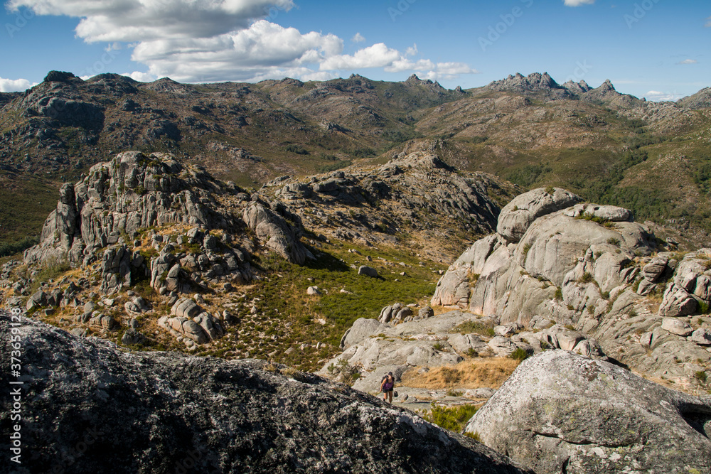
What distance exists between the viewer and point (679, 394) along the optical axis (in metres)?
8.58

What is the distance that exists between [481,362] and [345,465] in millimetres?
17421

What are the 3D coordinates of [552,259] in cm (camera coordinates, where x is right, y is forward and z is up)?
(1708, 2842, -191)

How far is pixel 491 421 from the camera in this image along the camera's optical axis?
30.6 feet

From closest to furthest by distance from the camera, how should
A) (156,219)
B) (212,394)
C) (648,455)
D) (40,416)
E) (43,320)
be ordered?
(40,416), (212,394), (648,455), (43,320), (156,219)

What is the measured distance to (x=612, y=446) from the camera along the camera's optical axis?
773cm

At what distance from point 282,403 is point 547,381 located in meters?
7.37

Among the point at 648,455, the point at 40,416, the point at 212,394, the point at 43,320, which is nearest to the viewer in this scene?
the point at 40,416

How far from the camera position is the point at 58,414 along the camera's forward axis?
4176mm

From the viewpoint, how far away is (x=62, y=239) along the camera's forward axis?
40719mm

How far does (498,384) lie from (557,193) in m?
23.5

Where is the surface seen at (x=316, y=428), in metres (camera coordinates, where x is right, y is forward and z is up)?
(-0.70, 5.96, -3.47)

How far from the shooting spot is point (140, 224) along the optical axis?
40250 mm

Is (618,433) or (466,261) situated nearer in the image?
(618,433)

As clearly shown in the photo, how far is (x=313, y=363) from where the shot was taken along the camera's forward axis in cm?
2780

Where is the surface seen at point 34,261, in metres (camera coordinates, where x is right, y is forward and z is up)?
(-40.73, 41.66, -3.16)

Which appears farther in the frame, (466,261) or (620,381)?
(466,261)

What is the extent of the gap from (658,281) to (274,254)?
38.6 metres

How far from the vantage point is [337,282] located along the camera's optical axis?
4534 cm

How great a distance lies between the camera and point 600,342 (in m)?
22.0

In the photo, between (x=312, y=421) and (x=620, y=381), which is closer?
(x=312, y=421)

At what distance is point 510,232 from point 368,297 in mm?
18669

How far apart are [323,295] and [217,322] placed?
1320cm
